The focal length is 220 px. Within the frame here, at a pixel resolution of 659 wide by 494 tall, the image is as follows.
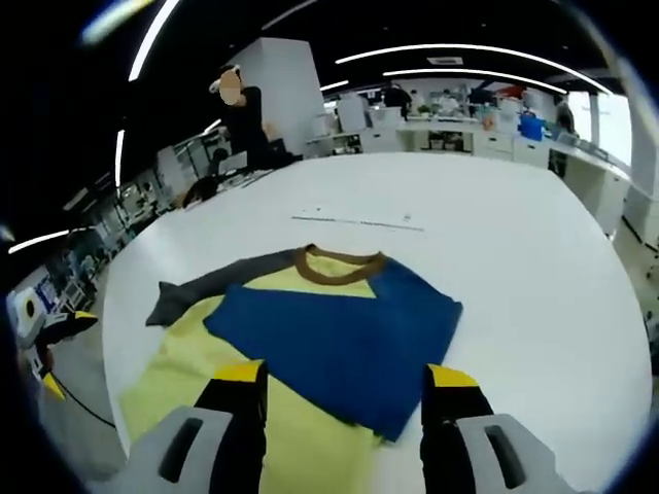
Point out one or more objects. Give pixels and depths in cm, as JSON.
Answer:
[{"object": "grey sleeve", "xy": [206, 289], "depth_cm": 33.3}, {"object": "thin pale strip", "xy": [354, 220], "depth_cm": 40.8}, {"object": "collar", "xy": [338, 265], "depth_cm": 30.4}, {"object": "blue sleeve", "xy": [334, 344], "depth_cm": 20.6}]

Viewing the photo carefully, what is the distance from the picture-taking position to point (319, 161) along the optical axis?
3.267 ft

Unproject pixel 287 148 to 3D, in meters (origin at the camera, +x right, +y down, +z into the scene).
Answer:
(-0.696, -1.546, 2.525)

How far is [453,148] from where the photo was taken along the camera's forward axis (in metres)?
3.732

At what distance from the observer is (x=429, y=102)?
4027mm

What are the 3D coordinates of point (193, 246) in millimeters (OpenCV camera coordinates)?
(-426, -56, 527)

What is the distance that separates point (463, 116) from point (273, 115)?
4.550 metres

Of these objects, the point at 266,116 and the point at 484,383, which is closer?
the point at 484,383

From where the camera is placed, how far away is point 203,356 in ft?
0.723

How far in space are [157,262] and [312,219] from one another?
54.8 cm

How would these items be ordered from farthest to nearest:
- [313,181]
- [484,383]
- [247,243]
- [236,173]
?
[236,173] > [313,181] > [247,243] > [484,383]

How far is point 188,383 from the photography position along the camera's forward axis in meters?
0.191

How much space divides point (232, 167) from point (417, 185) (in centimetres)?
153.0

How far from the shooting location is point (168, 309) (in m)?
0.303

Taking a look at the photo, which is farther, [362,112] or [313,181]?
[362,112]

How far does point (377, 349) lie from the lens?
19.0 cm

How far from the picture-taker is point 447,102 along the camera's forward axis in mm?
3799

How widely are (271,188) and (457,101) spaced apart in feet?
19.083
